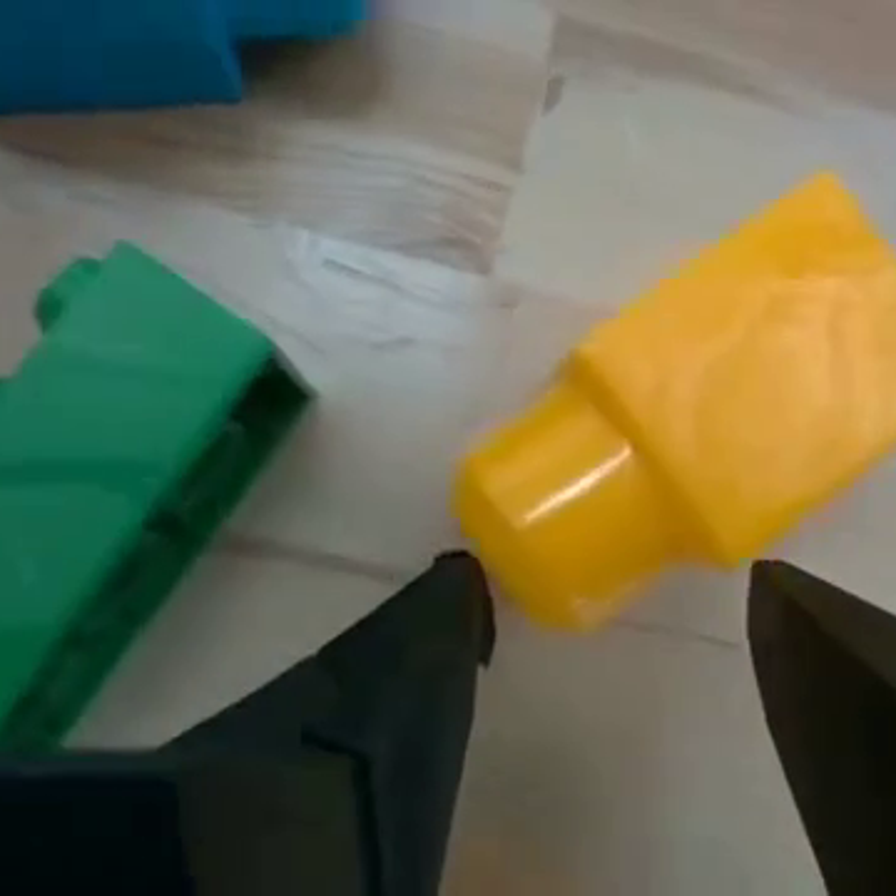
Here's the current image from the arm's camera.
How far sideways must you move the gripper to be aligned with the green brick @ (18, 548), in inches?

2.4 left

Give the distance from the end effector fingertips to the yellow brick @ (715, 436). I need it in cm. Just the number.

2.9

